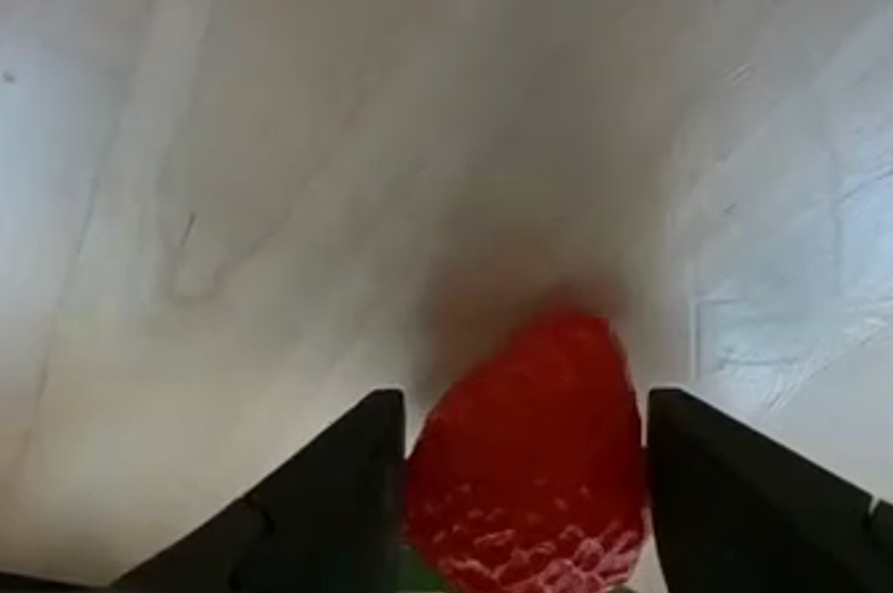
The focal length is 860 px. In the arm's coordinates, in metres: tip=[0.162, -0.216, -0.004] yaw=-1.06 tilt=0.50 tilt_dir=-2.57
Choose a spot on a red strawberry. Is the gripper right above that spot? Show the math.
Red strawberry: at (528, 483)
Going straight down, the gripper lands at: (502, 422)
Error right in the image ~ 0.002 m
Error up in the image ~ 0.003 m
Image right, in the arm's axes = (cos(yaw), sin(yaw)) = (cos(-1.06), sin(-1.06)) = (0.489, -0.872)
Image up, in the arm's axes = (-sin(yaw), cos(yaw)) = (0.872, 0.489)
Move = error right * image right + error up * image up = 0.002 * (0.489, -0.872) + 0.003 * (0.872, 0.489) = (0.004, 0.000) m
Target = tip + move = (0.162, -0.216) + (0.004, 0.000) = (0.166, -0.216) m
Length of the move = sqrt(0.004**2 + 0.000**2) = 0.004 m
Lined up (within 0.02 m)? 0.004 < 0.02, so yes
